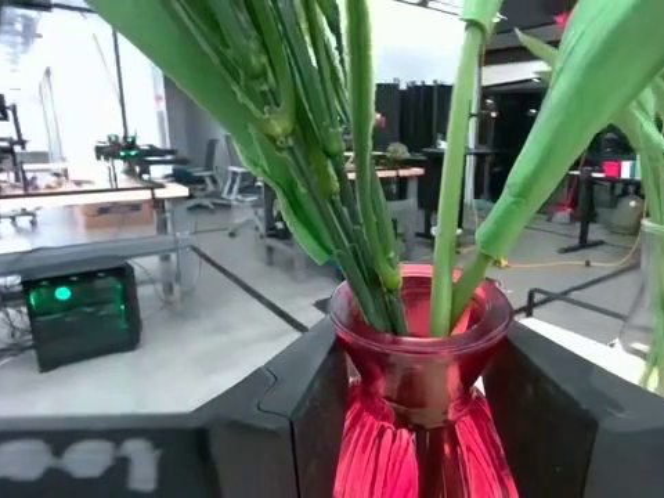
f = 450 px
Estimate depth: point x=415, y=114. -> 4.32 m or so.
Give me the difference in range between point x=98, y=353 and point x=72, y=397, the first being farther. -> Just about 0.36 m.
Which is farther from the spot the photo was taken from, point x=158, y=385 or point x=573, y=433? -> Point x=158, y=385 is further.
